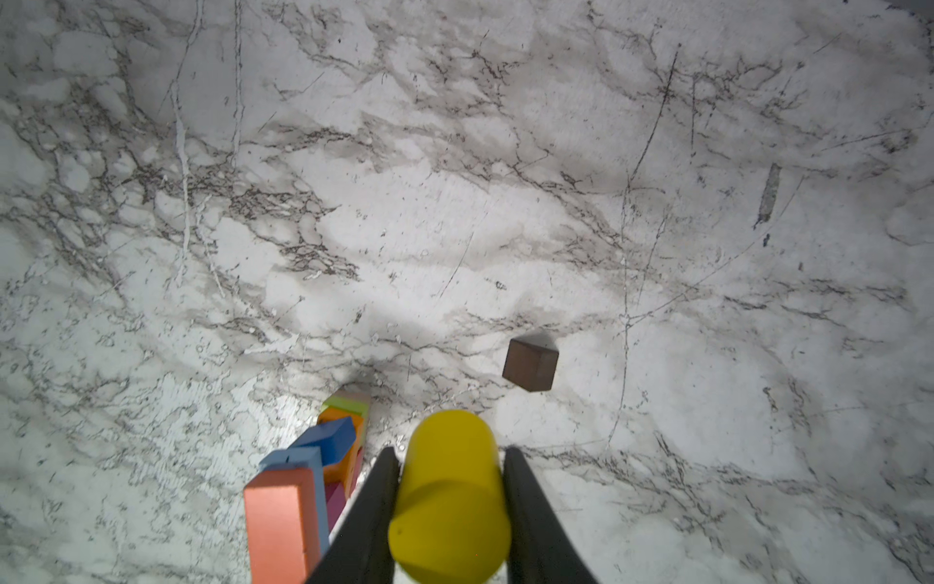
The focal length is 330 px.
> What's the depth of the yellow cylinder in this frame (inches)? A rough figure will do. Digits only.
3
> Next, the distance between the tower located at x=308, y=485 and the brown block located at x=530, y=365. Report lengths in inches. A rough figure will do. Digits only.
6
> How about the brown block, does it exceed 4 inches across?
No.
